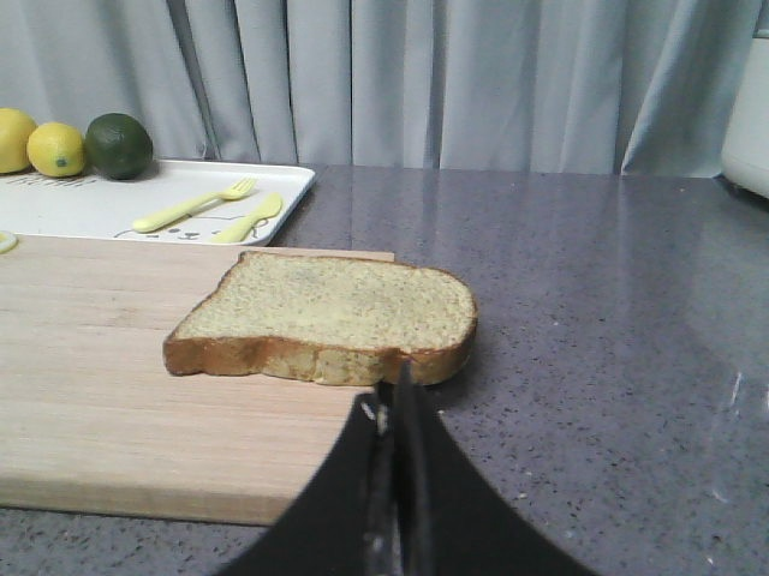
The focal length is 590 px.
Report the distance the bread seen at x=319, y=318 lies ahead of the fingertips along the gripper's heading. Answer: About 168 mm.
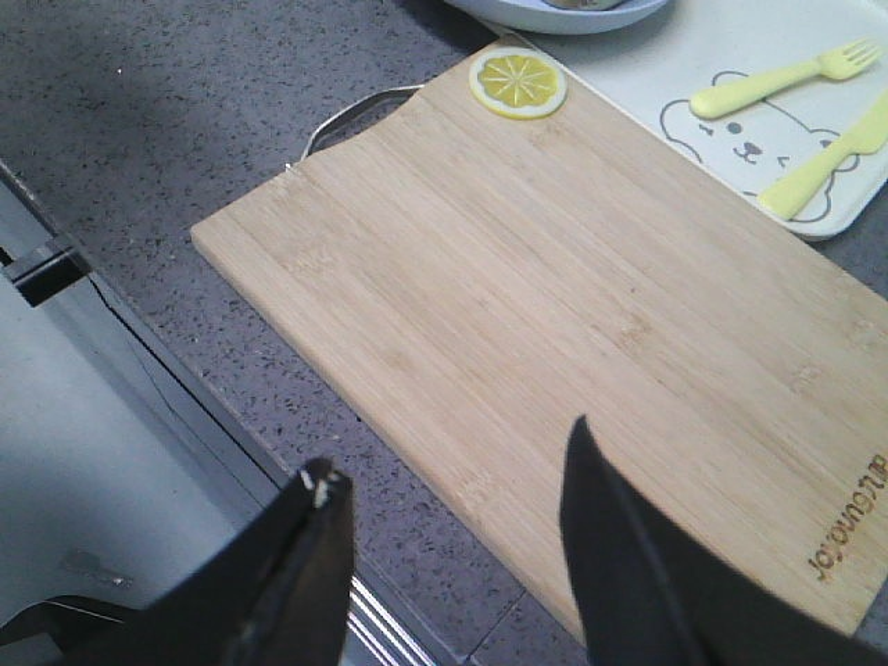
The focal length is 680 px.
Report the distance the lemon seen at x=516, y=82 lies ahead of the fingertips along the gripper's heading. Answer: About 333 mm.
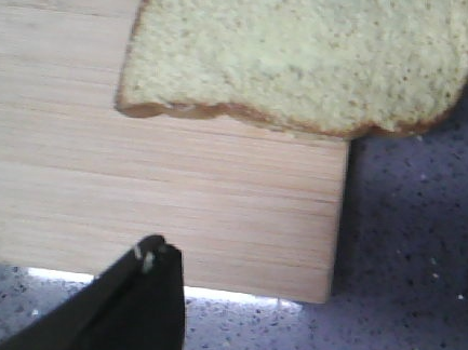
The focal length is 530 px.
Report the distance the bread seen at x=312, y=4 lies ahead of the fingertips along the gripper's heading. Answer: About 125 mm.
